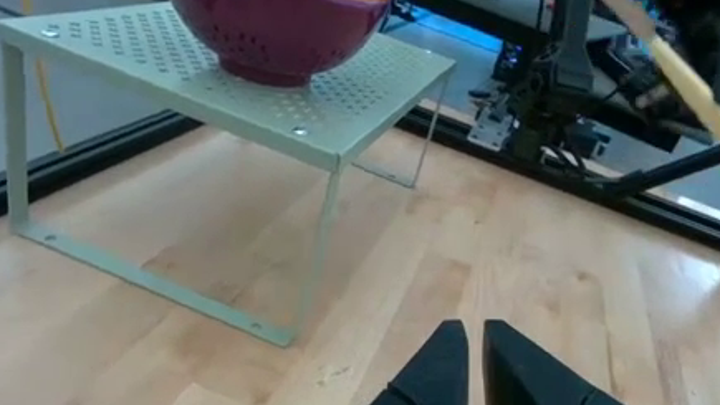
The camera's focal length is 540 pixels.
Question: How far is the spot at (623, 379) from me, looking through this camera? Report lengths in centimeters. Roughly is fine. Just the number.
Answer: 42

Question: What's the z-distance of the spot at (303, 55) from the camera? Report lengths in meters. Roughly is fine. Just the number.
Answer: 0.34

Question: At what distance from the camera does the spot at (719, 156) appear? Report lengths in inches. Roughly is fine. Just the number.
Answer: 26

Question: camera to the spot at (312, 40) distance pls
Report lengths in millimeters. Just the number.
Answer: 333

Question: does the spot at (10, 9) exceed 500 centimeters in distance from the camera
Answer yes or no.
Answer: No.

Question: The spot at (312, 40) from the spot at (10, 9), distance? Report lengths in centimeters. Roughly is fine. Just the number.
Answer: 365

